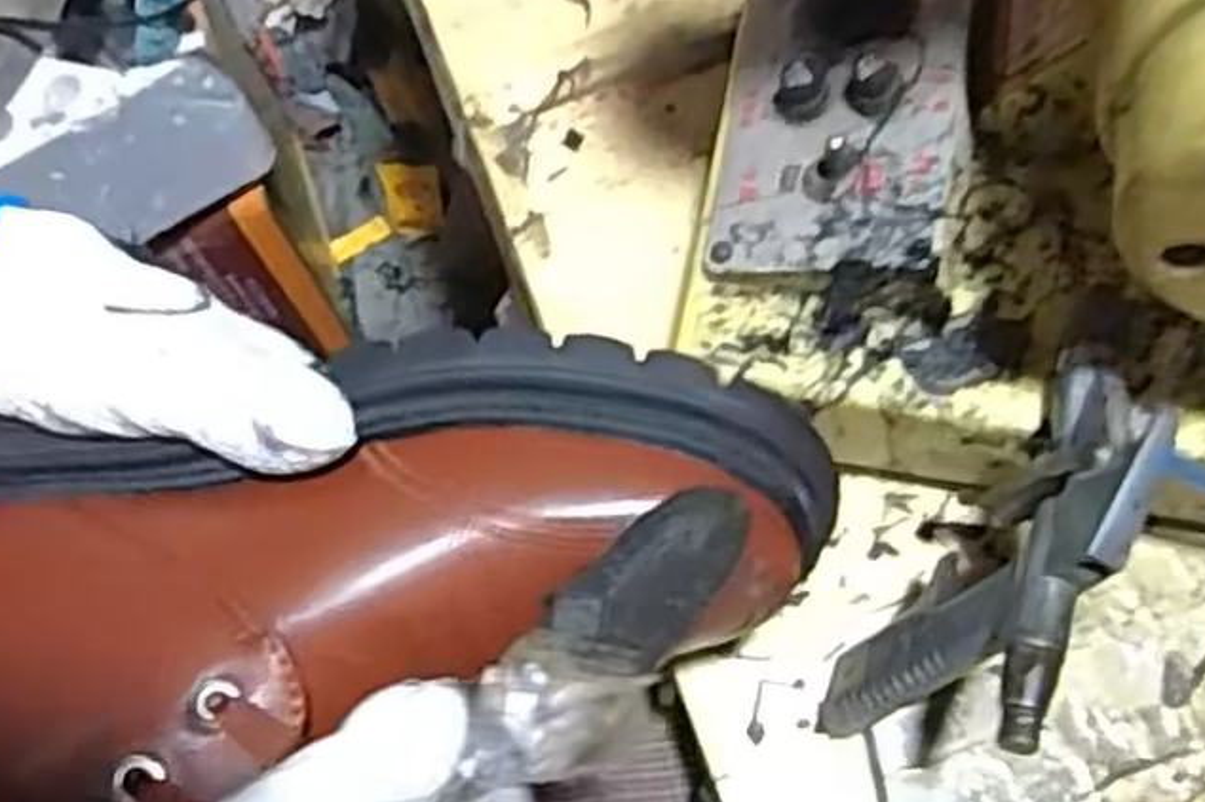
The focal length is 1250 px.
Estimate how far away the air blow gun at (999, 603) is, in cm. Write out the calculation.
Opposite edges: (816, 727), (1172, 416)
True size ≈ 12.5 cm
Size in the image = √((1172 - 816)² + (727 - 416)²) = 473 px
Depth = focal length · true size / size in the image = 1250 · 12.5 / 473 = 33.0 cm
